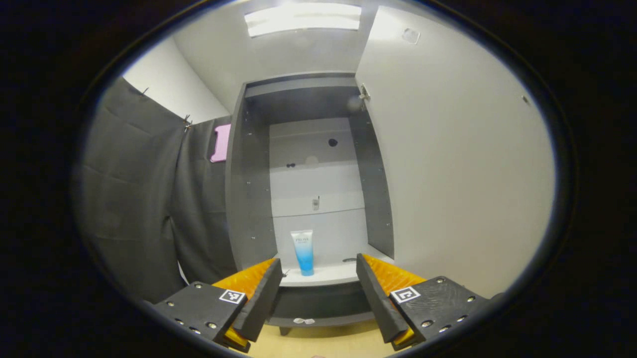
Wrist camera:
Q: camera to the surface at <237, 115> distance pls
Measure in inches.
A: 14.6
Q: camera to the surface at <388, 88> distance pls
Measure in inches.
A: 9.9
Q: camera to the surface at <362, 186> distance pls
Measure in inches.
A: 25.7
Q: camera to the surface at <243, 150> distance pls
Measure in inches.
A: 16.2
